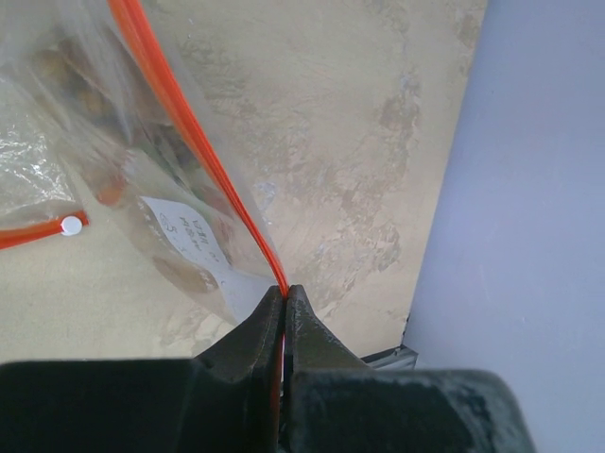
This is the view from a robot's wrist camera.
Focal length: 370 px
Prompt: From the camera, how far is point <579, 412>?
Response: 0.517m

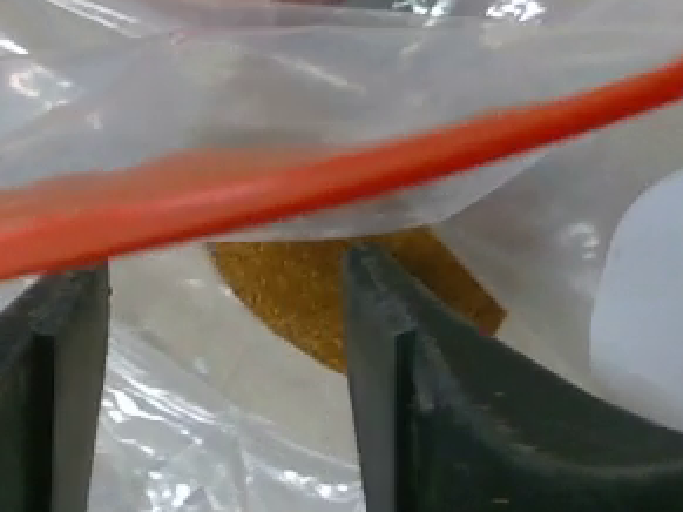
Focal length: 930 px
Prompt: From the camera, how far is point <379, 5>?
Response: 0.170m

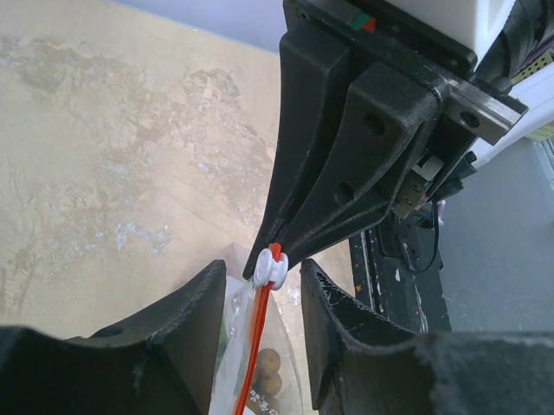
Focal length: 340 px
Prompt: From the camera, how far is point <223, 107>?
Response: 0.482m

